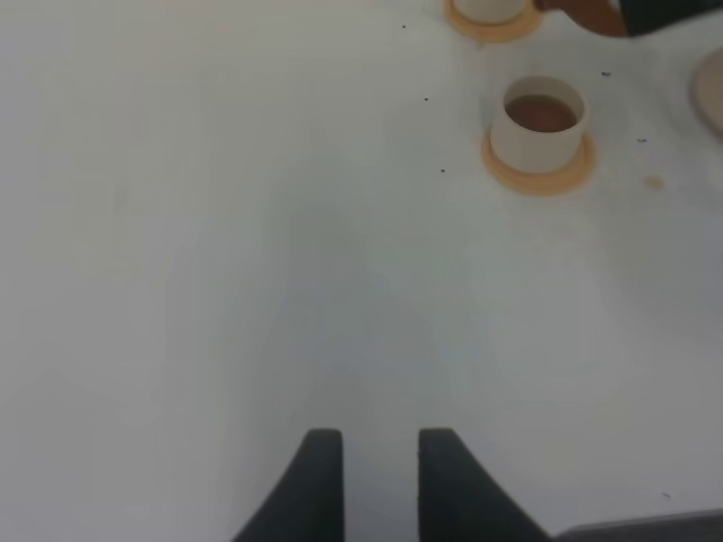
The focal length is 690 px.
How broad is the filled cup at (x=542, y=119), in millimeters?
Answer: Approx. 55 mm
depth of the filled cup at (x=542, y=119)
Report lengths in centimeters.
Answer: Approx. 45.1 cm
